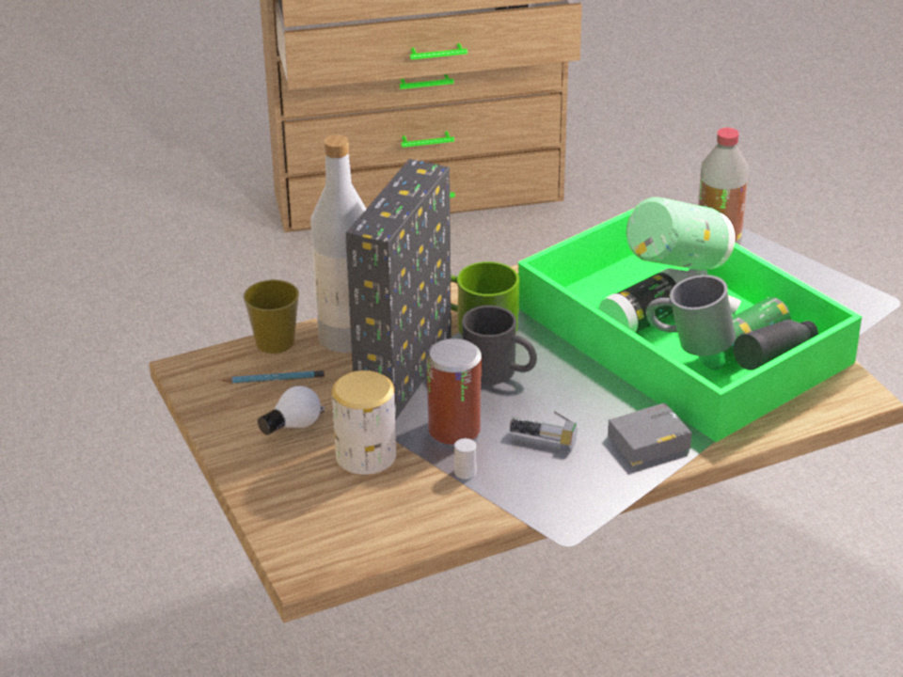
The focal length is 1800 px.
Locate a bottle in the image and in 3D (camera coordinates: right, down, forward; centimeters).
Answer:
(771,342), at (40.5, 0.5, 227.3)

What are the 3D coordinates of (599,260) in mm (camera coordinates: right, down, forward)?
(209, -109, 2532)

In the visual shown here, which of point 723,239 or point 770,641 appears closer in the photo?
point 723,239

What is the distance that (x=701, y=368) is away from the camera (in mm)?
2354

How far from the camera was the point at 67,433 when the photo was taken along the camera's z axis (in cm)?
328.0

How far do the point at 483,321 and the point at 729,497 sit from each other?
3.061 ft

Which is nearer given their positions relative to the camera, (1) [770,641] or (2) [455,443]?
(2) [455,443]

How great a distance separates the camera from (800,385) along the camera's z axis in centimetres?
230.3

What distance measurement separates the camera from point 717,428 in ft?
7.29

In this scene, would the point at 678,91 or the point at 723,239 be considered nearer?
the point at 723,239

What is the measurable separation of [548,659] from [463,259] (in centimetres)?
114.9

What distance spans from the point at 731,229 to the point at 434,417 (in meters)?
0.52

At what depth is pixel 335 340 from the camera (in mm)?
2387

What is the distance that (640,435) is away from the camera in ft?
7.23

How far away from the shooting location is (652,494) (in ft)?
7.13

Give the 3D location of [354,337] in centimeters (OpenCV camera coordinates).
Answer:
(-12.0, -0.2, 221.9)

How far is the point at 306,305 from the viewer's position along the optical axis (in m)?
3.61

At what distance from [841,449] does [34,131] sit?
205.2cm
